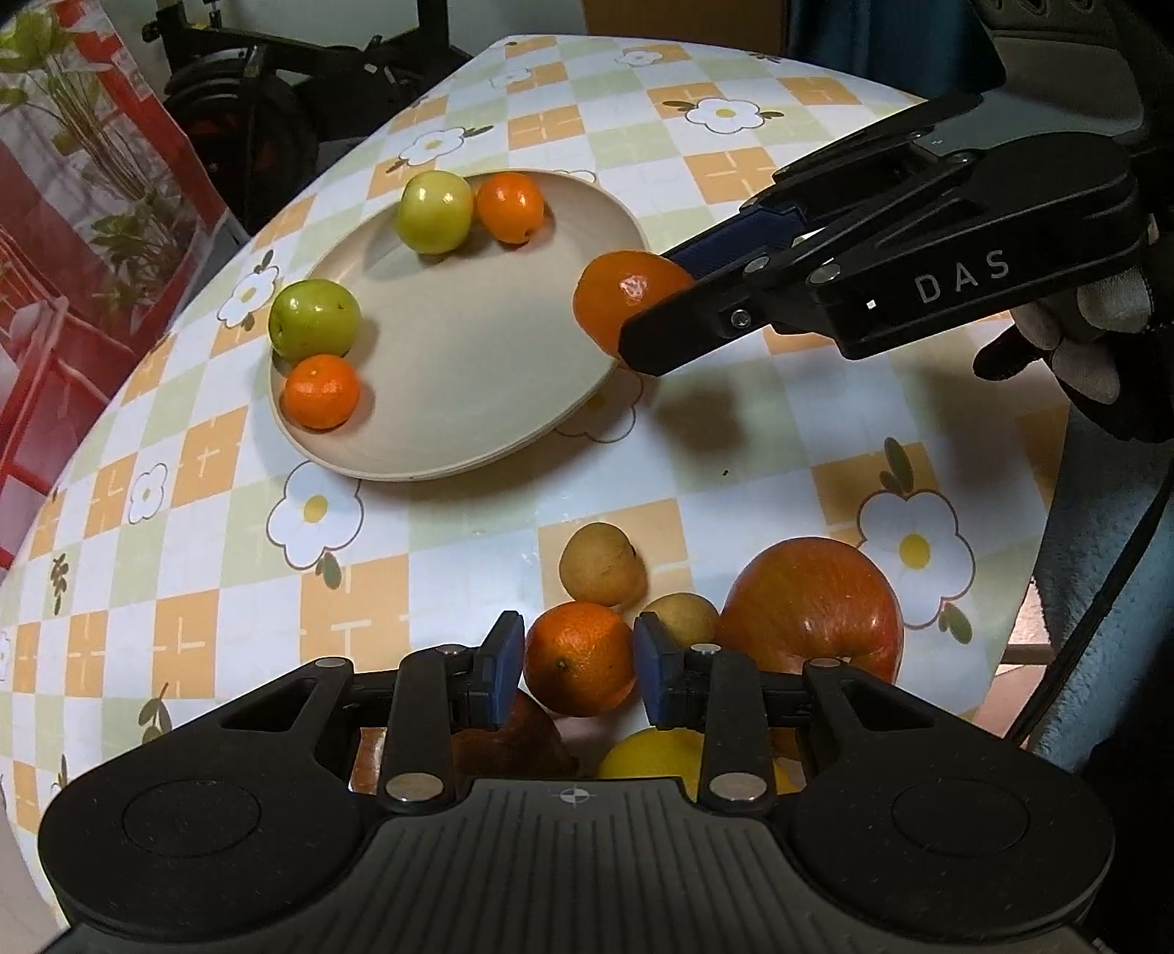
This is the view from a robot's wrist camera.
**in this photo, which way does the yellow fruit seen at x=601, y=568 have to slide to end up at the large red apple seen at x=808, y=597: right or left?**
Right

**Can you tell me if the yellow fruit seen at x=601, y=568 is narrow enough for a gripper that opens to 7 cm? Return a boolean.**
True

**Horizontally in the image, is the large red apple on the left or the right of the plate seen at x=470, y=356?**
Right

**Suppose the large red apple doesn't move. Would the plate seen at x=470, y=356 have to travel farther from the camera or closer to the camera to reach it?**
Closer

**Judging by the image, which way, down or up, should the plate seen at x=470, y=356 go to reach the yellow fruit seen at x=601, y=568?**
Down

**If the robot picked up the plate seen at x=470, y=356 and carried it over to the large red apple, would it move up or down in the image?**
Down

